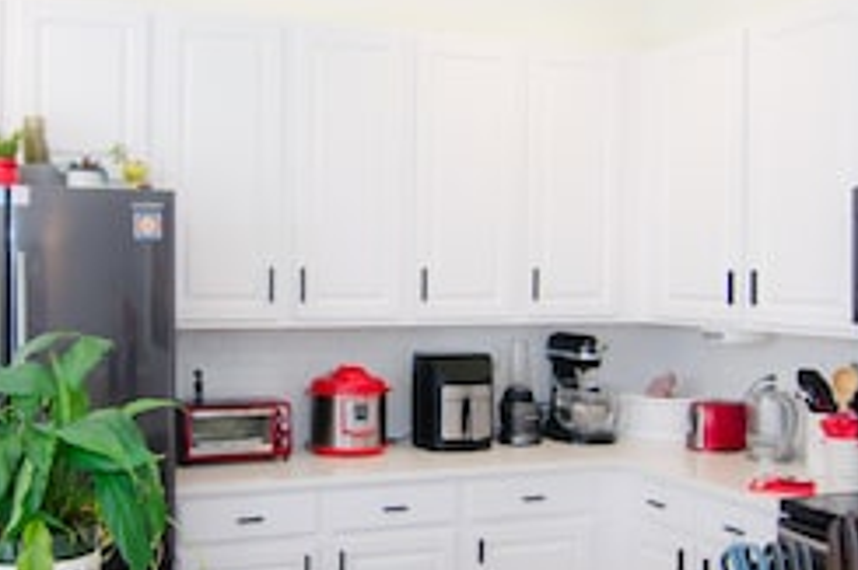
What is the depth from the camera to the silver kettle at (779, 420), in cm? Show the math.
Opposite edges: (773, 374), (776, 466)
Physical span parallel to the image plane ≈ 32.0 cm
Apparent span = sqrt((776 - 773)^2 + (466 - 374)^2) = 92 px
Focal length ≈ 1090 px
Distance = focal length * physical span / apparent span = 1090 * 32.0 / 92 = 379.1 cm
